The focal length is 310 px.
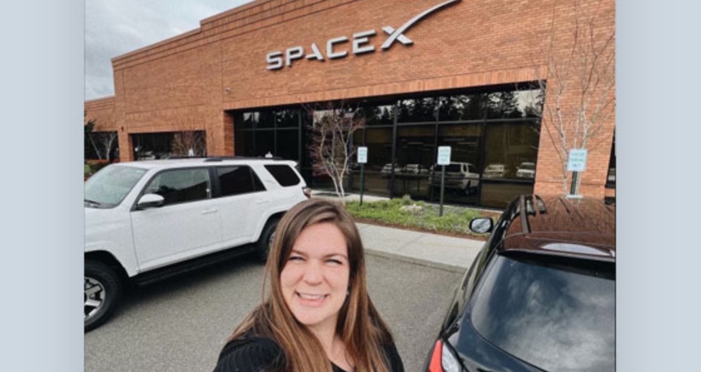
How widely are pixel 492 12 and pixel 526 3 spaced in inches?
27.9

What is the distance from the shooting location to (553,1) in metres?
6.72

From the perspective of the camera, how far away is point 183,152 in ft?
45.5

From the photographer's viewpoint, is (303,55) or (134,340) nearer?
(134,340)

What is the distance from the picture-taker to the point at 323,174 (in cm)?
1201

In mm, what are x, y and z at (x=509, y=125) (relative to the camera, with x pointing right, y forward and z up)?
(4193, 8172, 1600)

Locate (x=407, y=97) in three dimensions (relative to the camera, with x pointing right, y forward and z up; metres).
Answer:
(1.76, 9.62, 2.74)

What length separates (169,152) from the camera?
1577cm

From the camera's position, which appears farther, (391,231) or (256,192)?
(391,231)

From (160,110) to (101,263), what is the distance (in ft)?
47.2

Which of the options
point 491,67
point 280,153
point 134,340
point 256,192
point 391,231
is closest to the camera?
point 134,340

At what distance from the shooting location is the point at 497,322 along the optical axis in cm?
130

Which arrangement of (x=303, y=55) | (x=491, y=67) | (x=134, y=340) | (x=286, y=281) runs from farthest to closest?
(x=303, y=55)
(x=491, y=67)
(x=134, y=340)
(x=286, y=281)

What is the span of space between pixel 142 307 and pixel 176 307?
355 millimetres

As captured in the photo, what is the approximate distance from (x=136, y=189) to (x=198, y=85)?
11917 mm

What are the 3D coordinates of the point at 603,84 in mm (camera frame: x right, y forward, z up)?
(4355, 5340, 1747)

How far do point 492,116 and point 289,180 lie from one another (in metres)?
6.17

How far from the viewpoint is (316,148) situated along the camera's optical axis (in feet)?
36.2

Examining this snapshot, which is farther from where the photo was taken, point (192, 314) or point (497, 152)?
point (497, 152)

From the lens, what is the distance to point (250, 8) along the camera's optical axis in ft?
37.7

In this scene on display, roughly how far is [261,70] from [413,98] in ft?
19.4

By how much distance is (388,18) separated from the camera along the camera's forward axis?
885 centimetres

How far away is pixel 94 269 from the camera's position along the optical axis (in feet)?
9.23
